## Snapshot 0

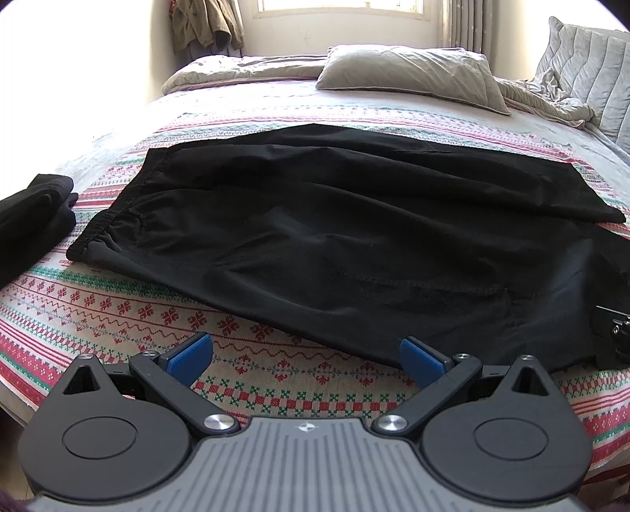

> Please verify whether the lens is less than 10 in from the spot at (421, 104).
Nope.
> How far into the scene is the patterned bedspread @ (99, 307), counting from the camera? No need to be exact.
9 in.
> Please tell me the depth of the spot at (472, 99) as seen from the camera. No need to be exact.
27 in.
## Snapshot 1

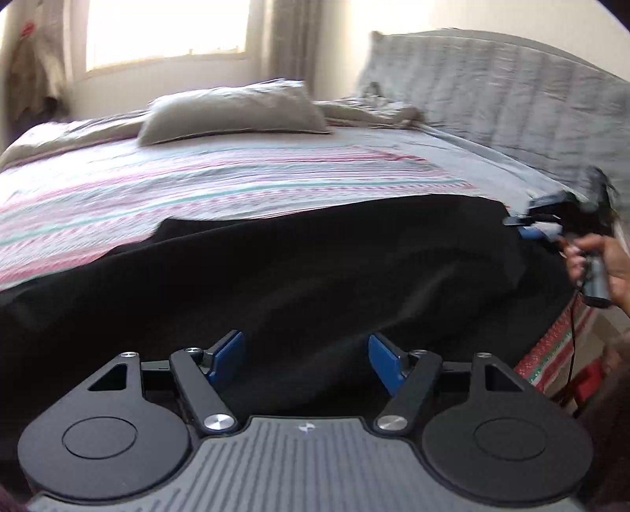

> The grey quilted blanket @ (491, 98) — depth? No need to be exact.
36 in.
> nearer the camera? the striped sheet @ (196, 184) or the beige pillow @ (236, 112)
The striped sheet.
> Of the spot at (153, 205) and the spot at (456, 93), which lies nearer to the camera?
The spot at (153, 205).
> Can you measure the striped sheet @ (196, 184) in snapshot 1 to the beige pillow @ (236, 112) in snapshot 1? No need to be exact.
20 in.
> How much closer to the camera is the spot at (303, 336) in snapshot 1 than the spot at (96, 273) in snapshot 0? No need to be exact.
2 in.
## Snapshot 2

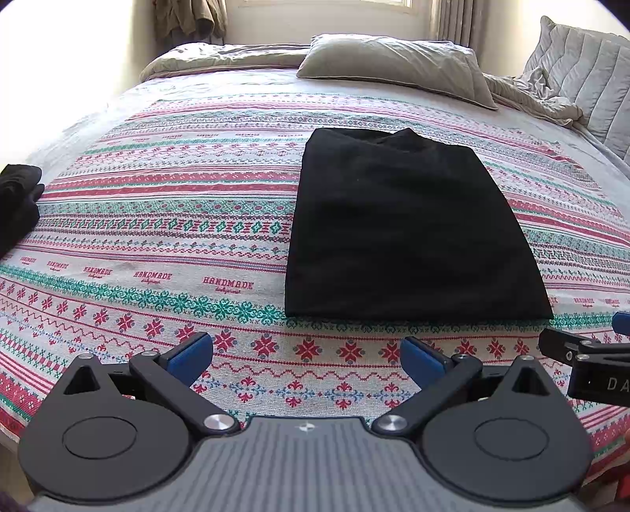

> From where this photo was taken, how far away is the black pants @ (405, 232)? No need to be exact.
9 in.
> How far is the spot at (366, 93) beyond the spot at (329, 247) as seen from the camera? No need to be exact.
14 in.
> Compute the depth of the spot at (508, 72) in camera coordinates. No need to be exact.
61 in.
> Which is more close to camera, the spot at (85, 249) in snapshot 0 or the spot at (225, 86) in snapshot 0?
The spot at (85, 249) in snapshot 0.
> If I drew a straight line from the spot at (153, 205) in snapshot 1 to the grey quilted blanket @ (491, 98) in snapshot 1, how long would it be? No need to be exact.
52 in.
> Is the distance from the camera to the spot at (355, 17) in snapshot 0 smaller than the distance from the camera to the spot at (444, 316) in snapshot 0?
Nope.
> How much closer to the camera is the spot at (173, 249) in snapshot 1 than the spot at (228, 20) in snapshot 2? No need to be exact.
50 in.
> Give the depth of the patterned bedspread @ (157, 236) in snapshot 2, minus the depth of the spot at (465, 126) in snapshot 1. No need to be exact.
-33 in.
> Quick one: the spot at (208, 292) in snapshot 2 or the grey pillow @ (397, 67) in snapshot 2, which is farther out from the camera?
The grey pillow @ (397, 67) in snapshot 2.
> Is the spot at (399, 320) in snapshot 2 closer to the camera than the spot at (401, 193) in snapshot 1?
Yep.
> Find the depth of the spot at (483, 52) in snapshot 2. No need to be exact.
60 in.
